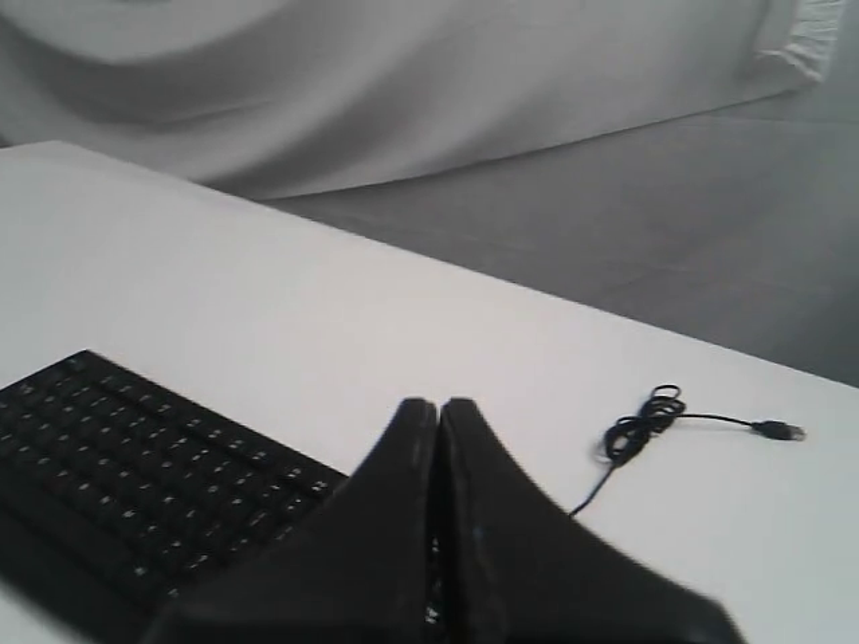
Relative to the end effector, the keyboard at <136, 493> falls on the left.
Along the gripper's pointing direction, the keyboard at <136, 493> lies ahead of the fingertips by 9 in.
